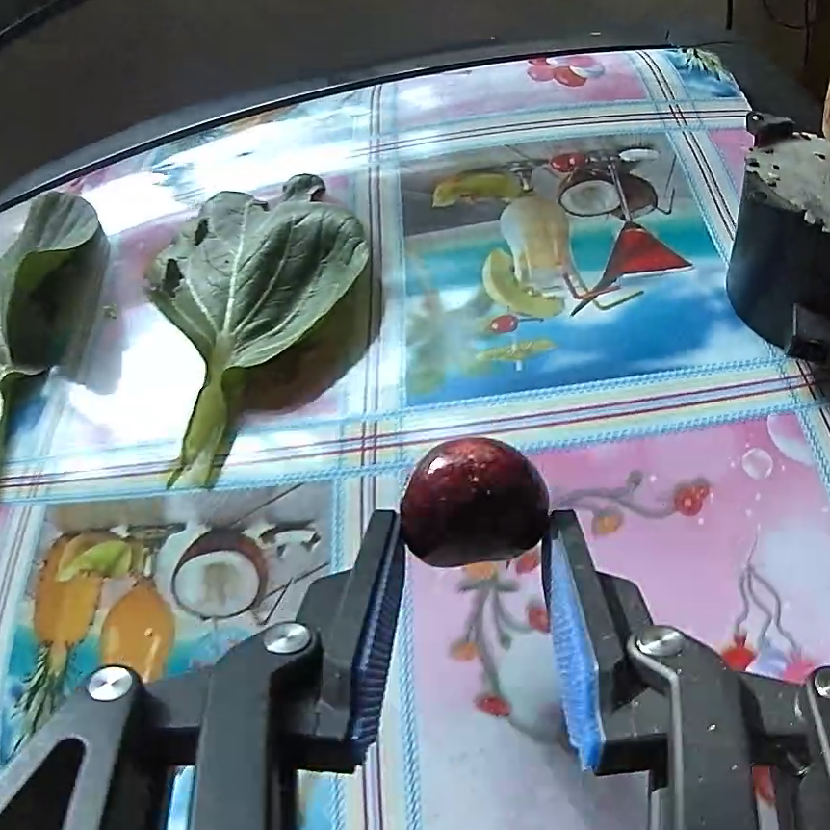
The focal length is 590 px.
Input: Does the plum at pixel (478, 501) fit in 1.7 inches of space side to side? True or false?
Output: True.
Input: The green leaf at pixel (247, 274) is how far from the camera in inches? Leave out the unit.
Output: 8.8
Input: distance camera the plum at pixel (478, 501)
I need it in inches. Leave out the unit.
Output: 4.4
